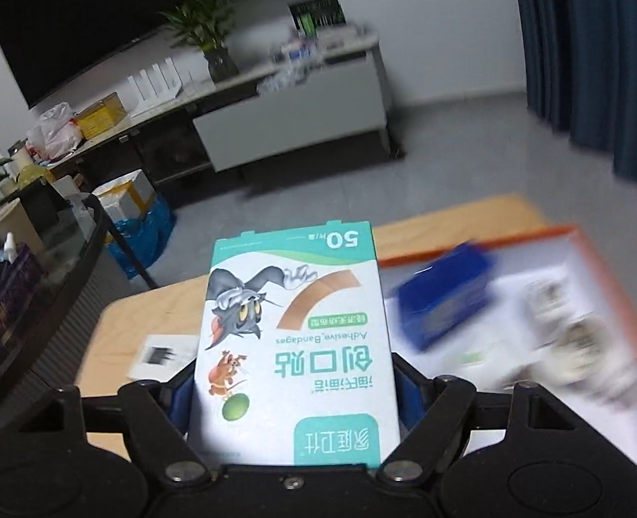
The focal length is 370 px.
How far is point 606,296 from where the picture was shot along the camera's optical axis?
0.790ft

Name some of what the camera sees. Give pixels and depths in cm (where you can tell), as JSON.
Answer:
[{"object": "tray", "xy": [632, 323]}, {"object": "bandage box", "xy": [297, 348], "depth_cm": 11.2}, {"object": "white box", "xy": [162, 356], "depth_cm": 33.5}, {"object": "blue box", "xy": [444, 306], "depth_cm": 27.0}]

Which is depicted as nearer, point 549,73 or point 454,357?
point 454,357

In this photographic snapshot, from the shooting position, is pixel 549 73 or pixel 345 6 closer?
pixel 549 73

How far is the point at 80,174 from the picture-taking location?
1302 millimetres

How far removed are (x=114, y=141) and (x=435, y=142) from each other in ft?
4.138

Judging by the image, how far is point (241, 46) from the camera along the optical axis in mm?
1359

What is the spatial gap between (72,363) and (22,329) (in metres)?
0.127

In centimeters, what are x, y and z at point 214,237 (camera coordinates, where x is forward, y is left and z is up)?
(126.5, 36.2, 7.7)

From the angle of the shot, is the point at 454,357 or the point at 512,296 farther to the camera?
the point at 512,296

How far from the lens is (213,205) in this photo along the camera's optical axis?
1.434 meters

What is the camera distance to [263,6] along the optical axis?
1250mm

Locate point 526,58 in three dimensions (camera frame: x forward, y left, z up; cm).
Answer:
(124.2, -90.2, 86.0)

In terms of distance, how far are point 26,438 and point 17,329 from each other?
0.501 metres

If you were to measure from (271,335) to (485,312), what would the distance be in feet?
0.835

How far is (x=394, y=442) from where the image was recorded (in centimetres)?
9.1

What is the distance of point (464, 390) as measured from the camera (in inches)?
3.34

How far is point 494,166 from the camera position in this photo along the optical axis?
117.0 cm
